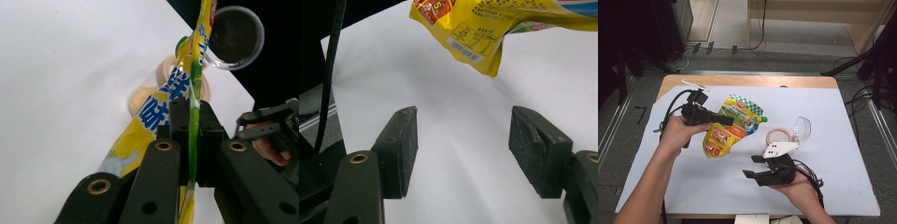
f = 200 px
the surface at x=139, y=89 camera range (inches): 13.0
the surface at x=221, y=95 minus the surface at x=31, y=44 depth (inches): 7.4
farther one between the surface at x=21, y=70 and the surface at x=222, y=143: surface at x=21, y=70
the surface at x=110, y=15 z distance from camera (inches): 14.5
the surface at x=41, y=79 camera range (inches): 10.0
